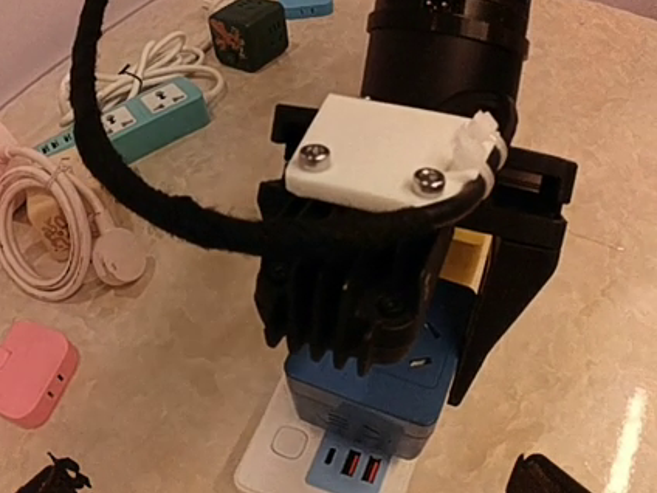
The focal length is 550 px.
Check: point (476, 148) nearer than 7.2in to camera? Yes.
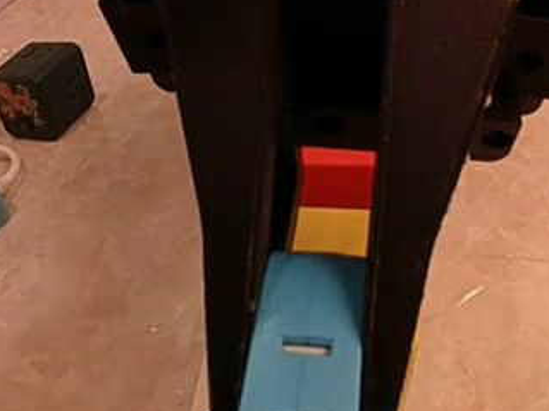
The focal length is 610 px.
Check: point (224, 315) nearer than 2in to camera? No.
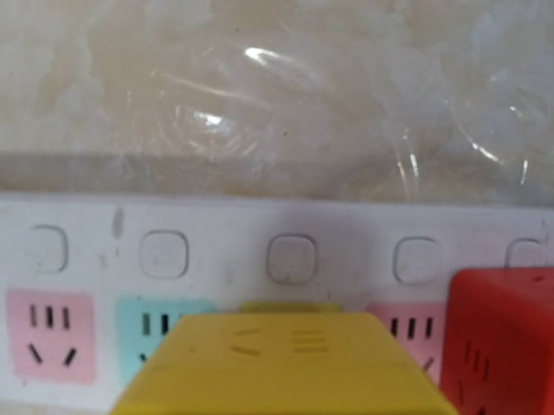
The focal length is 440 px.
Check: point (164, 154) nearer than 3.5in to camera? No.
